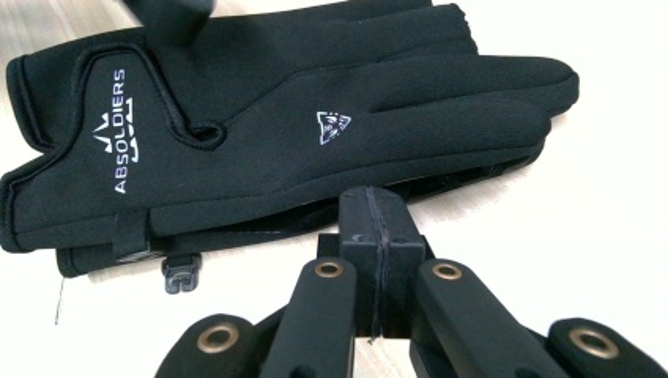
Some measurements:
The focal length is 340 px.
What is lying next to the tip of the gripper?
Black gloves
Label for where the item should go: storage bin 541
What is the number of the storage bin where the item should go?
The item should go in storage bin 541.
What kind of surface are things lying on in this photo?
A pale, flat surface
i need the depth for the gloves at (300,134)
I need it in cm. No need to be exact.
about 14 centimeters
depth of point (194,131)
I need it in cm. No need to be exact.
about 14 centimeters
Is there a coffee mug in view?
No
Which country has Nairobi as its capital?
Kenya
